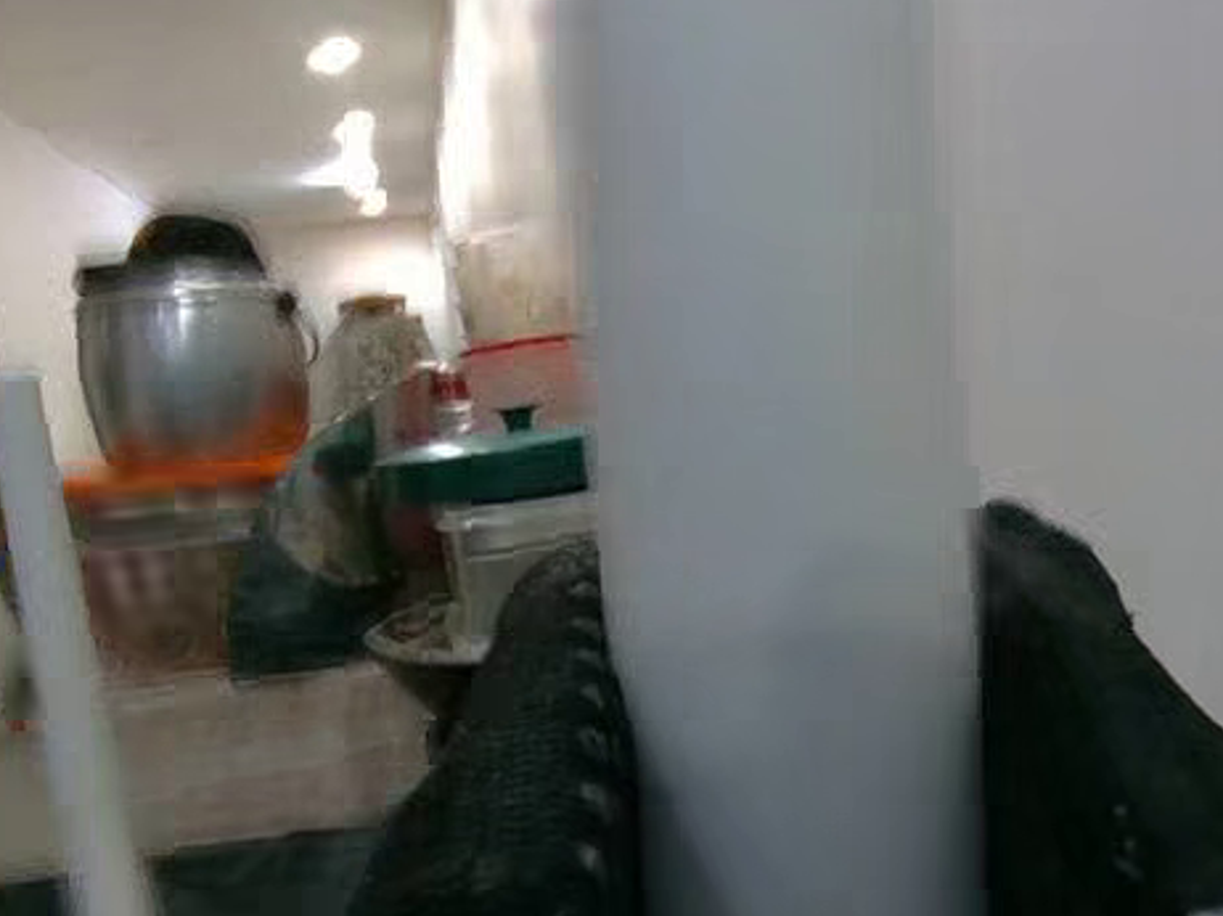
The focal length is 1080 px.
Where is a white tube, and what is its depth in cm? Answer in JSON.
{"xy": [784, 488], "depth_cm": 6.8}
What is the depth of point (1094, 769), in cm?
6.1
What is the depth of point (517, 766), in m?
0.063
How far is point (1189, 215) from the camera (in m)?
0.399
